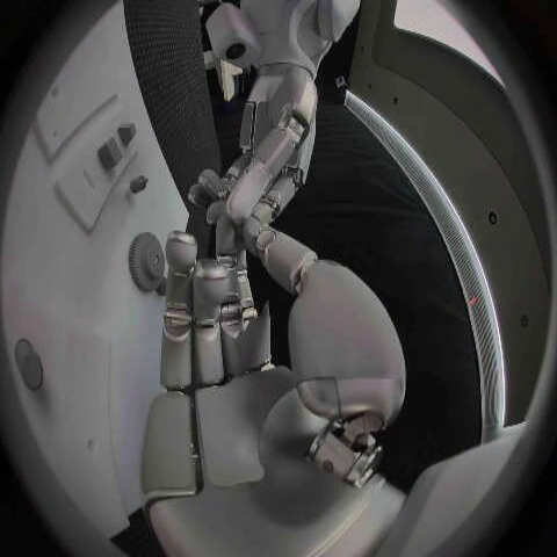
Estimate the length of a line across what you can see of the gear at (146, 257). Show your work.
Real span ≈ 6.0 cm
Endpoints: (146, 232), (146, 291)
Span in pixels = 291 - 232 = 59 px
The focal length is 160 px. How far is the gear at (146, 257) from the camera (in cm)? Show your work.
Distance = focal length · real span / span in pixels = 160 · 6.0 / 59 = 16.3 cm
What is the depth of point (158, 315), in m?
0.184
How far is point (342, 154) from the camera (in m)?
1.179
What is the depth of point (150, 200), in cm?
16.9
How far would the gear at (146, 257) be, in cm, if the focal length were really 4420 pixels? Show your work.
Distance = focal length · real span / span in pixels = 4420 · 6.0 / 59 = 449.5 cm
